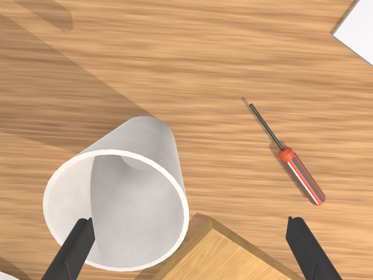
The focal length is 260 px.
the screwdriver at (296, 168) camera depth - 25.2 cm
the point at (43, 256) depth - 31.0 cm
the cup at (123, 196) depth value - 22.5 cm
the point at (311, 172) depth - 27.0 cm
